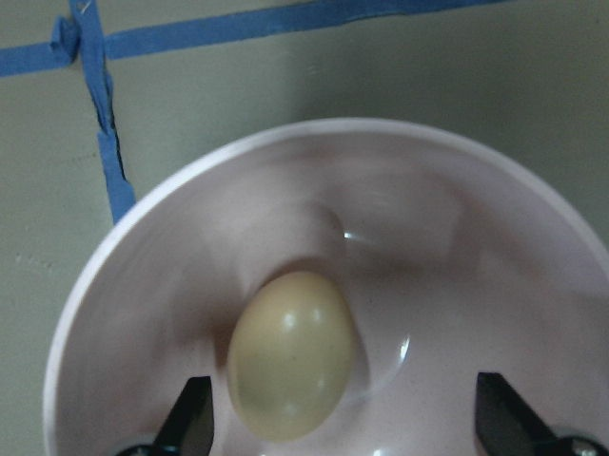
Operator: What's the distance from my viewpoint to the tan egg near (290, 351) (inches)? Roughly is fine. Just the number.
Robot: 6
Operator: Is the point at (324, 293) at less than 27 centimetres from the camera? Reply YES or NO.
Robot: YES.
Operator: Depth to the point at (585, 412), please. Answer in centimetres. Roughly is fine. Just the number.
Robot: 12
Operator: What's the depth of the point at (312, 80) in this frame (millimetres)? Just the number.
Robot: 168
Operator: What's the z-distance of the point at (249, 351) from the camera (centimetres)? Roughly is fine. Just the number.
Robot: 15
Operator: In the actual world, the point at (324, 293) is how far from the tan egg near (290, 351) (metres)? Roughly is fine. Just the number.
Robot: 0.02
